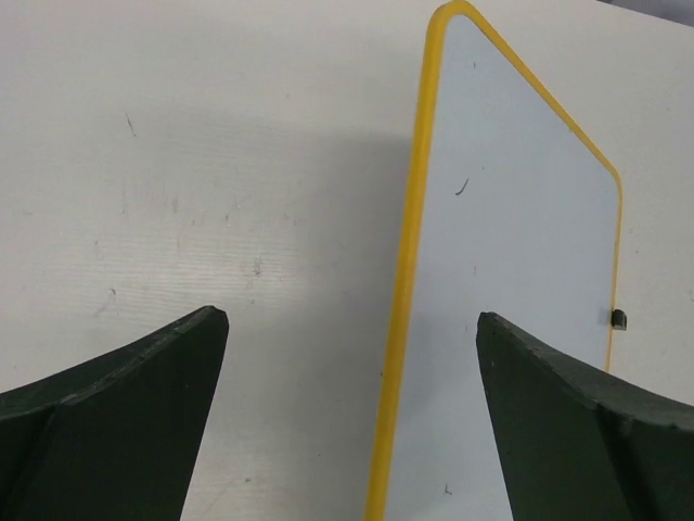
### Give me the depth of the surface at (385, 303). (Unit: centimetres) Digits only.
36.3

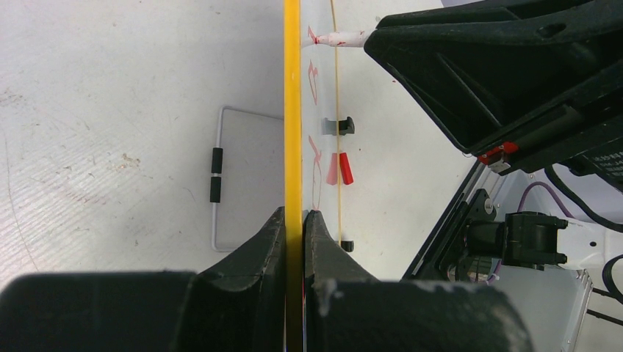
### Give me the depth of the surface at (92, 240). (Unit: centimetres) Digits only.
26.7

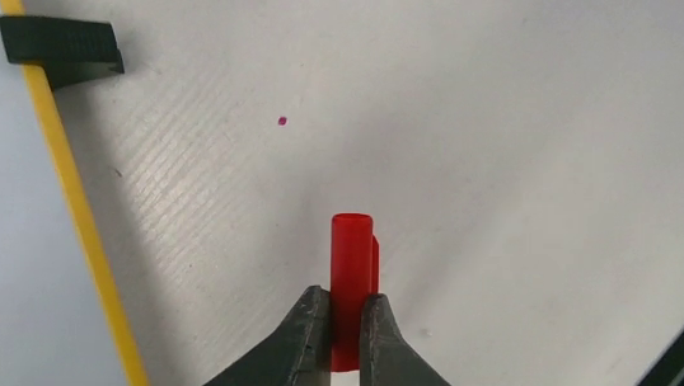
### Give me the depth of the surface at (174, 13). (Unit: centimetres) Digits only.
20.1

